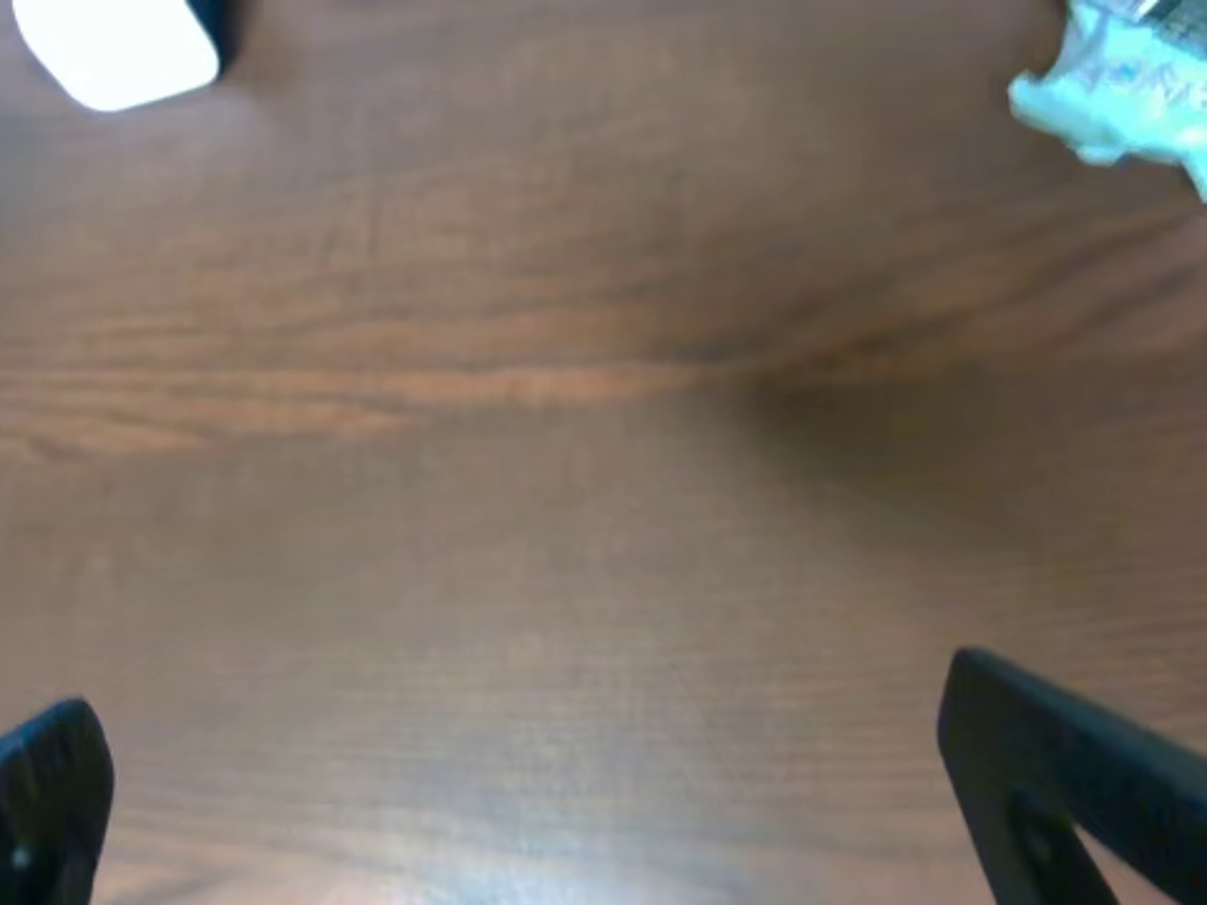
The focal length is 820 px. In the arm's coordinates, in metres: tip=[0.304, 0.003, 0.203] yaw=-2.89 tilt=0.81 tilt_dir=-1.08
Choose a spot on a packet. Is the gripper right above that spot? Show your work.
Packet: pixel (1127, 99)
Where the gripper would land: (646, 748)
Gap right in the picture ~ 0.184 m
Gap up in the picture ~ 0.217 m
Picture right, in the arm's axes = (cos(yaw), sin(yaw)) = (cos(-2.89), sin(-2.89)) = (-0.969, -0.249)
Picture up, in the arm's axes = (-sin(yaw), cos(yaw)) = (0.249, -0.969)
Move = gap right * picture right + gap up * picture up = 0.184 * (-0.969, -0.249) + 0.217 * (0.249, -0.969) = (-0.124, -0.256) m
Target = tip + move = (0.304, 0.003) + (-0.124, -0.256) = (0.180, -0.253) m
Length of the move = sqrt((-0.124)**2 + (-0.256)**2) = 0.284 m
Lined up (within 0.02 m)? 0.284 >= 0.02, so no
